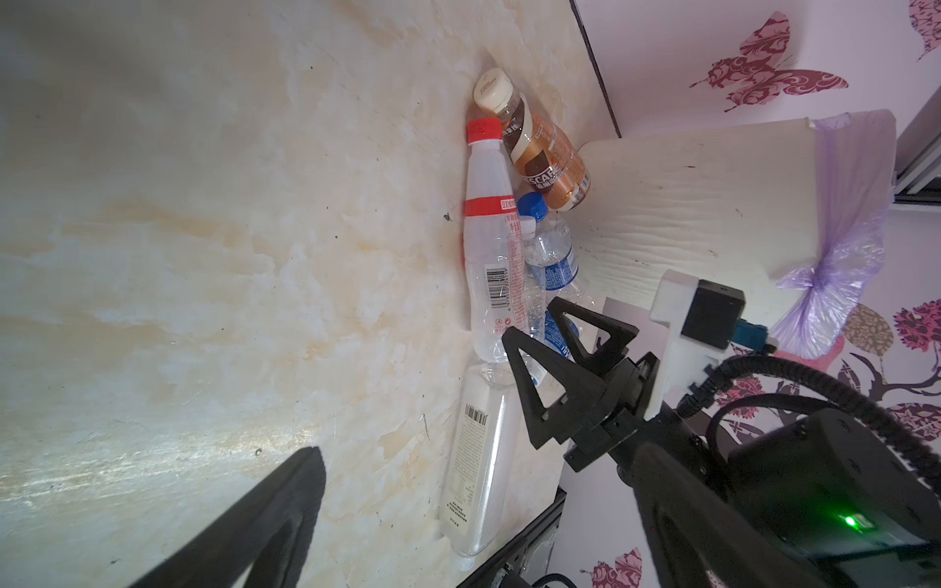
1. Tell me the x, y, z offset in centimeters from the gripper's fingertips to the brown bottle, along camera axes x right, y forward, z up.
(7.0, 22.8, 15.8)
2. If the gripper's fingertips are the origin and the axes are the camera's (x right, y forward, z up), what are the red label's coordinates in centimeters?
(2.0, 18.8, 11.1)
